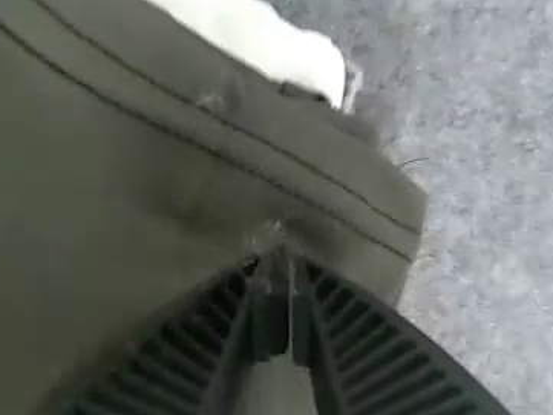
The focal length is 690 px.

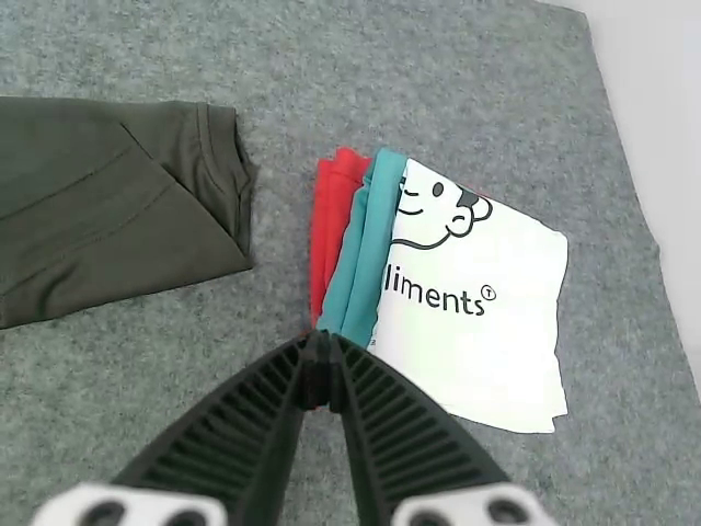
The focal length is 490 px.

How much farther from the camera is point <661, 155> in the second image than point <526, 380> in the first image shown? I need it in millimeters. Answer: 240 mm.
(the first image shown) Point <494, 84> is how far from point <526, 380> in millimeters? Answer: Approx. 108 mm.
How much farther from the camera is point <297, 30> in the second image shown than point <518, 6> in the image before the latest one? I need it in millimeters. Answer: 181 mm.
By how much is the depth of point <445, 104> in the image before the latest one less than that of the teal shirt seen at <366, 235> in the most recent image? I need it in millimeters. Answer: 110 mm.
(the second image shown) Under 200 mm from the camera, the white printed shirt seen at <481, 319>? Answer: No.
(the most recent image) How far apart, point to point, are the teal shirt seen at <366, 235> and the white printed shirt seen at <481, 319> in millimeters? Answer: Approx. 99 mm.
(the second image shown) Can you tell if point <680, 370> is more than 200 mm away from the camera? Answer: Yes.
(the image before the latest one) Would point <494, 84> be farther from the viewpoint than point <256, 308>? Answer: Yes.
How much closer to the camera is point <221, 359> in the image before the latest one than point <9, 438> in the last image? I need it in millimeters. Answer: 153 mm.
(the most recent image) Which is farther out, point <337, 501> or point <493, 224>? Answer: Point <493, 224>.
